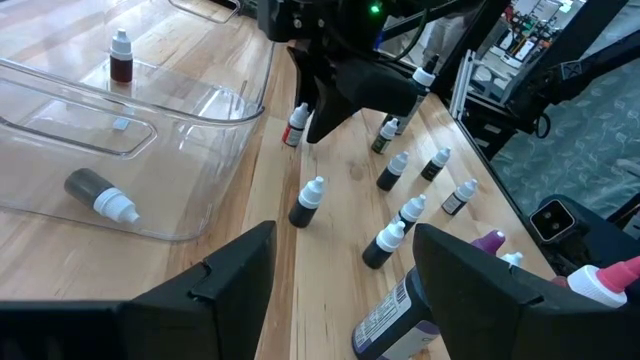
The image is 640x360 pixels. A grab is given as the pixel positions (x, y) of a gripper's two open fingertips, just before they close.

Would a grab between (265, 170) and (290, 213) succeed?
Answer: No

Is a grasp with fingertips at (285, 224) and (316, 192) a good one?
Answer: Yes

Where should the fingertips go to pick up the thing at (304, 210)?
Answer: [[283, 198], [325, 219]]

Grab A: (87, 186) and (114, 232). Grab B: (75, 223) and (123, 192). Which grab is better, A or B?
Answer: B

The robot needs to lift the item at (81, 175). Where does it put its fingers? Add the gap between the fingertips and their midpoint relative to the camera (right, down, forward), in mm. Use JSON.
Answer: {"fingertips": [[63, 225], [131, 194]], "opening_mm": 43, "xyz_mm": [-143, 16, 206]}

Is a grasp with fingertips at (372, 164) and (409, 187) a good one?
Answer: Yes

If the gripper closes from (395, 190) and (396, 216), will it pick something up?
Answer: No

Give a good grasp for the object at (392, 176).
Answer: [[378, 165], [403, 186]]

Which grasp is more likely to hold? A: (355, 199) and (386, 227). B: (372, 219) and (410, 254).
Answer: B

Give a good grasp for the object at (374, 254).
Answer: [[379, 215], [415, 248]]

